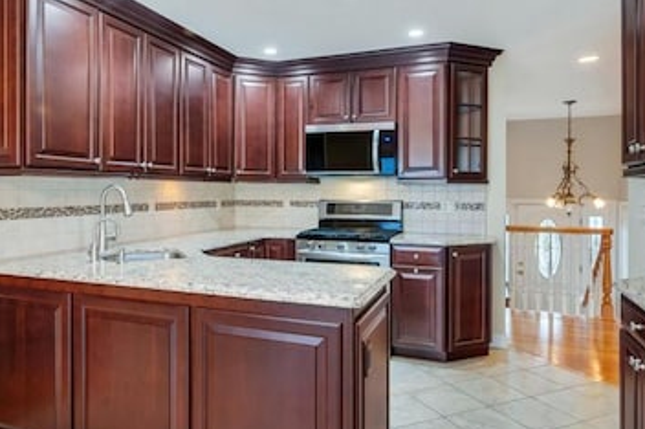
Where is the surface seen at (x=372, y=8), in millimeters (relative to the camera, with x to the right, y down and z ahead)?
(311, -1307, 3298)

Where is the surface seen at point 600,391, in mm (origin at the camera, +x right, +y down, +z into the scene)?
(1777, 1134, 3524)

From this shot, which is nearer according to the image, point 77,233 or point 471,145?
point 77,233

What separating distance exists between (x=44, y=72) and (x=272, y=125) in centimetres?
237

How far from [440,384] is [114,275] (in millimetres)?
2358

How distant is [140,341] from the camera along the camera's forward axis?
215cm

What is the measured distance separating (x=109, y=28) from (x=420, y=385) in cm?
299

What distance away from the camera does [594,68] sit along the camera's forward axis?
4.99 metres

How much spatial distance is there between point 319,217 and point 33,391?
2941mm

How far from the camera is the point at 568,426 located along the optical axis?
2995mm

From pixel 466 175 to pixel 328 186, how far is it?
4.10 ft

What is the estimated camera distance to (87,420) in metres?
2.29

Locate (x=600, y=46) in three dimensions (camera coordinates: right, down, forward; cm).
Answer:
(220, -135, 429)

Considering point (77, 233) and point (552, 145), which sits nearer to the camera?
point (77, 233)

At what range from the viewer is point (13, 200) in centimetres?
273

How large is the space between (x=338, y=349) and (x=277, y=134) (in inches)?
123

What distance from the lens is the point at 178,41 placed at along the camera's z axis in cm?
367

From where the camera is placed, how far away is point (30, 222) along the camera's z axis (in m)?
2.83

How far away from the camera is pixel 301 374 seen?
190 cm

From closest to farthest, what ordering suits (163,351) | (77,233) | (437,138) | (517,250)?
(163,351)
(77,233)
(437,138)
(517,250)

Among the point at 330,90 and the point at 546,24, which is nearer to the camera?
the point at 546,24

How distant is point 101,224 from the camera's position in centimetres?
280

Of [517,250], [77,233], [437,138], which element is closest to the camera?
[77,233]
